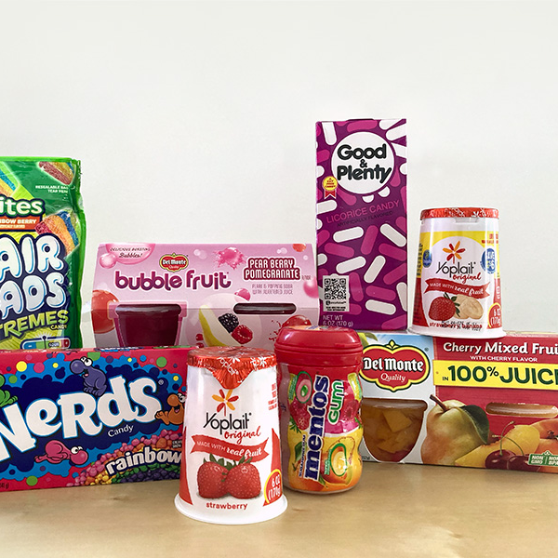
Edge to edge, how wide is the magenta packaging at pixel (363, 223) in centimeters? about 6.8 cm
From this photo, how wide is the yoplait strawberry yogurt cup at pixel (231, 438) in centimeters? about 5.7 cm
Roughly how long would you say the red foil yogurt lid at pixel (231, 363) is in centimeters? about 5.4 cm
